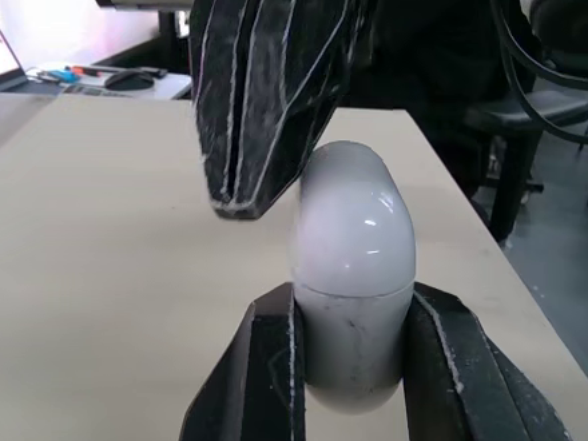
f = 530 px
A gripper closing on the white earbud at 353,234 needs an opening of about 1.8 cm.
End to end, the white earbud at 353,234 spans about 4.7 cm.
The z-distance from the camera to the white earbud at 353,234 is 7.6 cm.
